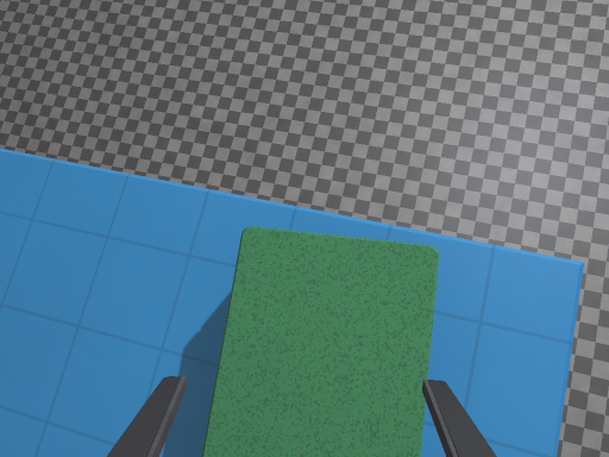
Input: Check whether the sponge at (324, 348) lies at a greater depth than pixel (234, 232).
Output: no
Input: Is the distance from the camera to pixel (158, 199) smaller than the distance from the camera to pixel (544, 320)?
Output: no
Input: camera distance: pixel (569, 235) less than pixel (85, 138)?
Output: yes
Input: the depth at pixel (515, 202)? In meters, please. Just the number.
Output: 1.024
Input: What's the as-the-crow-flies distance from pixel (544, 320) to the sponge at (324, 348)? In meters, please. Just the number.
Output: 0.089
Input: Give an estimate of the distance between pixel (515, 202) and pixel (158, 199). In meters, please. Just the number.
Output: 0.918
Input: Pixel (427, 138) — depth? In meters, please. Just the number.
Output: 1.088
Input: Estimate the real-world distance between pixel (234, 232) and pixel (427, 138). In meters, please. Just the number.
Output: 0.922
